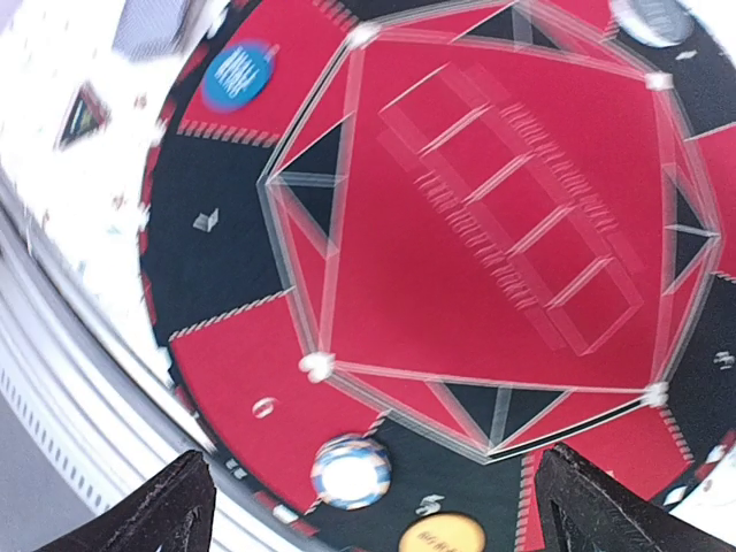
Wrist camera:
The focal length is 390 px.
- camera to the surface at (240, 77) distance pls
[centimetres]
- Measured from the camera, the surface at (240, 77) is 22.4 centimetres away.
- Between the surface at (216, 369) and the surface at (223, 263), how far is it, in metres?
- The segment joining the surface at (223, 263) and the surface at (216, 369) has a length of 0.065 metres.
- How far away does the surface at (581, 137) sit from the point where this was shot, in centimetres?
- The camera sees the surface at (581, 137) at a depth of 20.1 centimetres.
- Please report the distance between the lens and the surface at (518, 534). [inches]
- From the lens, the surface at (518, 534) is about 7.8 inches away.
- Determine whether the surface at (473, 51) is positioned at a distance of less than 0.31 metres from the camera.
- Yes.
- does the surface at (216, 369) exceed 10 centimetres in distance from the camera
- Yes.
